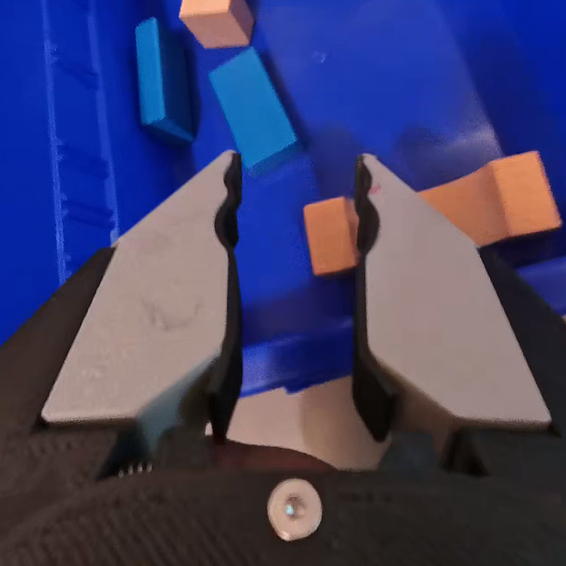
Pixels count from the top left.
Which would the camera see as farther away: point (98,319) or point (530,83)?
point (530,83)

Find the distance between point (50,406) and the camera. Use mm.
70

Farther one, point (310,297) or point (518,463)?
point (310,297)

